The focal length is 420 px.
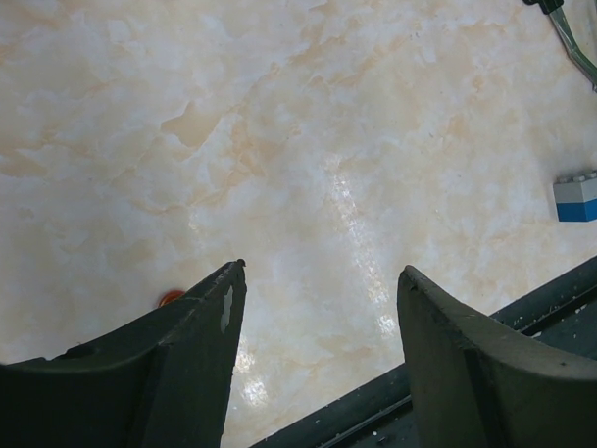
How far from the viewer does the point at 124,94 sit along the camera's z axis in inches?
11.78

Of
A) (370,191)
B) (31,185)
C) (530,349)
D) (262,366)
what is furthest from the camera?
(370,191)

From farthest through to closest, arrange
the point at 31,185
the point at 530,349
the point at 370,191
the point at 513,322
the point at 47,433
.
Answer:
the point at 513,322 > the point at 370,191 > the point at 31,185 > the point at 530,349 > the point at 47,433

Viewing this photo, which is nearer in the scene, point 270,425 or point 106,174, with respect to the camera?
point 106,174

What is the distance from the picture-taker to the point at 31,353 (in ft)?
0.936

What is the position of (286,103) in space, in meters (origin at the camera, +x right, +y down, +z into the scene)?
(-0.009, -0.094, 0.332)

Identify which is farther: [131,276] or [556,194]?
[556,194]

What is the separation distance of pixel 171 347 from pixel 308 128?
27.8cm

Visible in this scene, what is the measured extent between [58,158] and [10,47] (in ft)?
0.248

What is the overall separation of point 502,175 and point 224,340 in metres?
0.356

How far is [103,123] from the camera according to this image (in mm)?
296

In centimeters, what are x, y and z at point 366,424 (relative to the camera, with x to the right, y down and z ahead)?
(5.8, 17.3, 36.2)

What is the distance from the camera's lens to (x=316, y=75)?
339 millimetres

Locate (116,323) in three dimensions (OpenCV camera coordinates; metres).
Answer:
(-0.127, 0.069, 0.300)

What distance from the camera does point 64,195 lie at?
289mm

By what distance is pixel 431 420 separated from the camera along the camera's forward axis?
10.0 cm

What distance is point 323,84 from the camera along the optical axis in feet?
1.119

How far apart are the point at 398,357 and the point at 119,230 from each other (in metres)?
0.247

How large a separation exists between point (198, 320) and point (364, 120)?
28.9 cm

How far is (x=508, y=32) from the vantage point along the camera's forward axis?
39.3cm

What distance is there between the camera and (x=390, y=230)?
36.0 centimetres

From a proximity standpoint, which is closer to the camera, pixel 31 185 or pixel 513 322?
pixel 31 185

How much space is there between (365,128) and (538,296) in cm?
24.7
